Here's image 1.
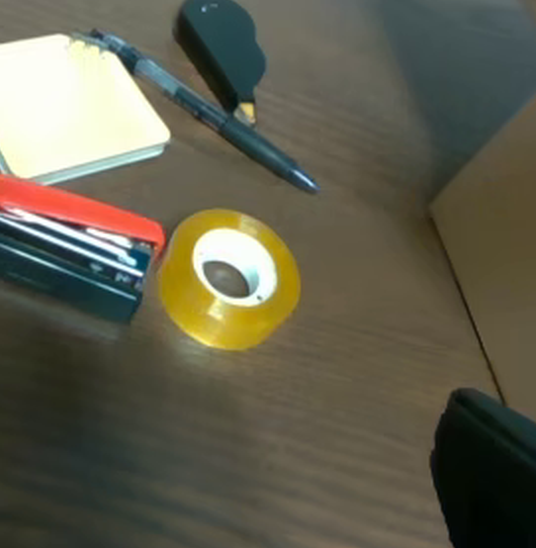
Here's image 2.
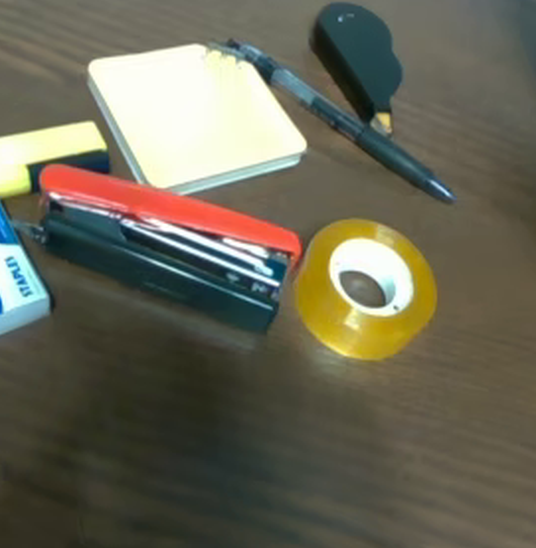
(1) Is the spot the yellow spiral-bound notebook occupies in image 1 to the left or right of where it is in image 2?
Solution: Left
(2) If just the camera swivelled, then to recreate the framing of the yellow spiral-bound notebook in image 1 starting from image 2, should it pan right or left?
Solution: Right
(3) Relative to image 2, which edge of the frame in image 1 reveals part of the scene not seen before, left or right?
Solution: Right
